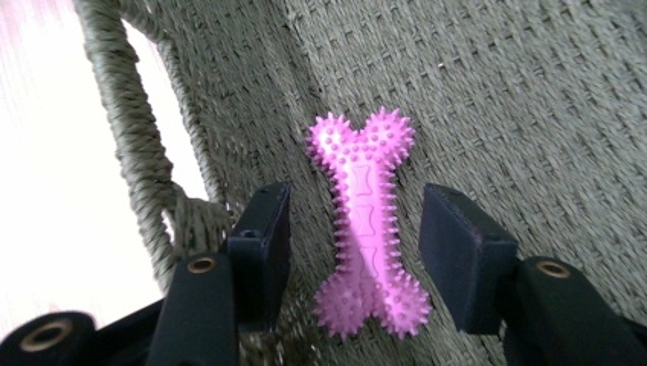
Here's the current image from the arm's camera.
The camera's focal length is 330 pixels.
Prompt: Checking: how far is the point at (x=299, y=206) from my camera right now? Use a full sentence.
Response: Relative to the camera, the point at (x=299, y=206) sits at a depth of 20.3 cm.

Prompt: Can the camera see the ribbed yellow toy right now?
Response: nope

Prompt: Guess how far the pink spiky bone toy is from the lens. Use a full sentence. If something is missing from the image, reply skip.
Response: The estimated depth of the pink spiky bone toy from the camera is 16.8 cm.

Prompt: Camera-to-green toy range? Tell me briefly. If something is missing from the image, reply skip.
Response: skip

